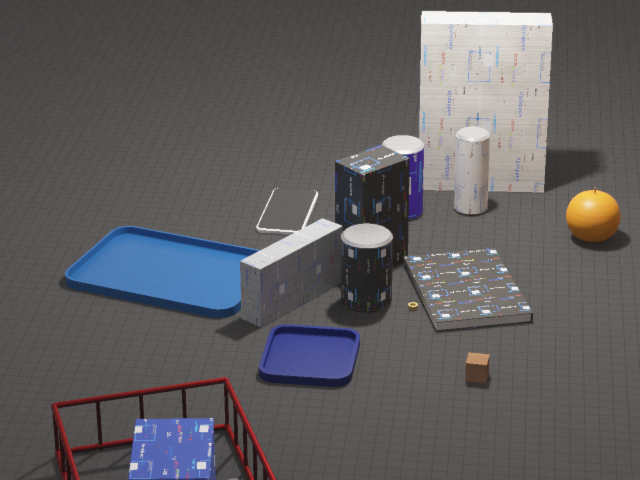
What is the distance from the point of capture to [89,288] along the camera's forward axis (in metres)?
2.83

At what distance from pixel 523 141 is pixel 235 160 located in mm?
494

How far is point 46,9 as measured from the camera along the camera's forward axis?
12.819 ft

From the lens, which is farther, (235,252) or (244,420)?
(235,252)

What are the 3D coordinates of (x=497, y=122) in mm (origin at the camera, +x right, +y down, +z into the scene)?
(283, -187, 3076)

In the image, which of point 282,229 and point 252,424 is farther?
point 282,229

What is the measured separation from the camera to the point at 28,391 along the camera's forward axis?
2.58 meters

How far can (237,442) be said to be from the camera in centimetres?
244.7

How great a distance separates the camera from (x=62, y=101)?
3.48 m

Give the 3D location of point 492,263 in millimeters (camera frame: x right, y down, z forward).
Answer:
(257, 35, 2875)

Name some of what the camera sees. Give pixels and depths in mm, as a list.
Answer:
- phone (287, 211): 3052 mm
- tray (163, 271): 2883 mm

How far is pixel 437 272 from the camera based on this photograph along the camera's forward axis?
2850 mm

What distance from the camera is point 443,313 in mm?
2739

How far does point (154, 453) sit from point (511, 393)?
1.758 ft

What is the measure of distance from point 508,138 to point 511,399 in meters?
0.65

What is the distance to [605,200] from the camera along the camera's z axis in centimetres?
293.4

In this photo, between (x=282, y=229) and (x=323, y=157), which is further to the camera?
(x=323, y=157)

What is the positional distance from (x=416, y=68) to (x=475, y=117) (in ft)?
1.82
